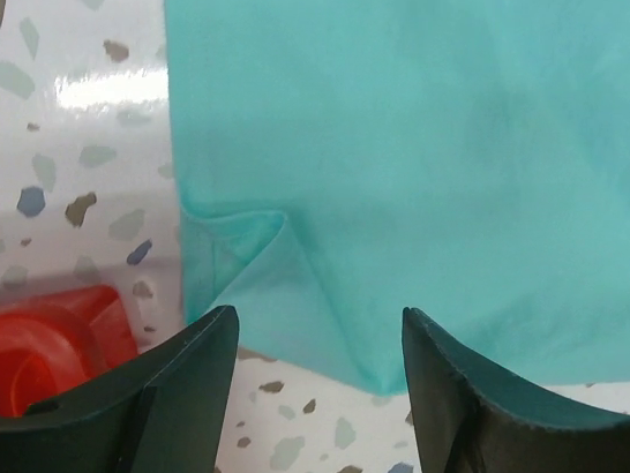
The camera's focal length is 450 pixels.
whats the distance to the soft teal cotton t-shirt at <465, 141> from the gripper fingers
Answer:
5.0 in
